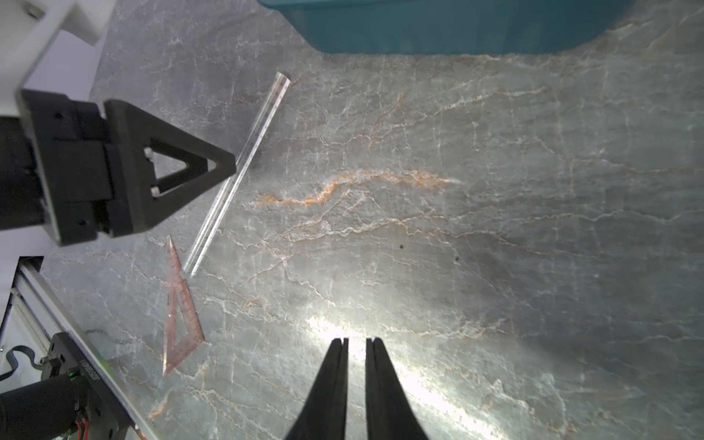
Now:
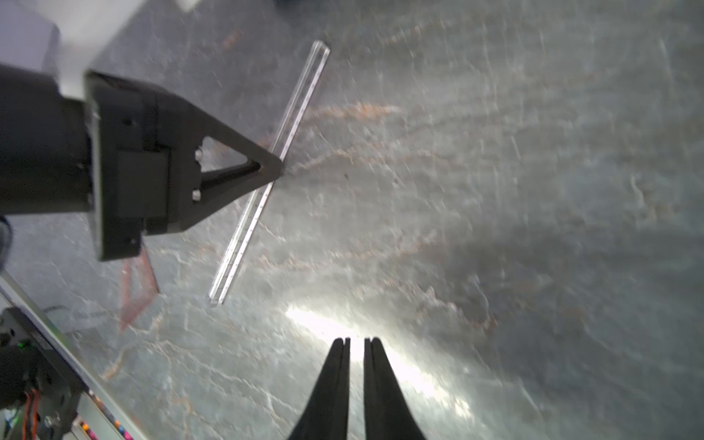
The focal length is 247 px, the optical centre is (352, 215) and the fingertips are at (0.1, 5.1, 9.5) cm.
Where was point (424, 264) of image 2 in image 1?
[489, 354]
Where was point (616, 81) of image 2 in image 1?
out of view
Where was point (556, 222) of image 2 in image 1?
[645, 328]
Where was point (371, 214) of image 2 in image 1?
[430, 291]
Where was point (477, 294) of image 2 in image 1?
[552, 396]
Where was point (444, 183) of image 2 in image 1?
[513, 268]
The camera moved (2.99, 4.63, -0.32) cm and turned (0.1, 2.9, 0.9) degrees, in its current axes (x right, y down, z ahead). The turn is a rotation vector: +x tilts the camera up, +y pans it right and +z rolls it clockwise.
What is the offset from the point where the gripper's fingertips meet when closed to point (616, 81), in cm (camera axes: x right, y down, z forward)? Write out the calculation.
Same point in image 1: out of view, so can't triangulate
Depth: about 12.8 cm
Right of the camera: about 13.8 cm
Down from the camera: about -6.5 cm
Offset = (right, down, depth) - fingertips = (13.8, -6.5, 12.8) - (0.1, 5.1, 9.5) = (13.7, -11.6, 3.3) cm
Between the fingers? no
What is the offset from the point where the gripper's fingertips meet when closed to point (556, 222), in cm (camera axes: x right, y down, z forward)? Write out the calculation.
Same point in image 1: (645, 328)
Lens distortion: small
With the camera's turn undone = (645, 328) rotated by (-0.1, -2.9, -0.9) degrees = (618, 318)
Disparity in y = 318 - 222 = 96 px
Pixels from centre = 318 - 215 = 103 px
Depth = (focal length * move down - pixels from centre * move ahead) / disparity = (247 * 4.63 - 103 * (-0.32)) / 96 = (1143.61 - (-32.96)) / 96 = 1176.57 / 96 = 12.3 cm
Right of the camera = (x - centre x) * depth / focal length = (556 - 352) * 12.3 / 247 = 10.2 cm
Down from the camera = (y - centre y) * depth / focal length = (222 - 215) * 12.3 / 247 = 0.3 cm
Offset = (right, down, depth) - fingertips = (10.2, 0.3, 12.3) - (0.1, 5.1, 9.5) = (10.1, -4.8, 2.8) cm
Between the fingers? no
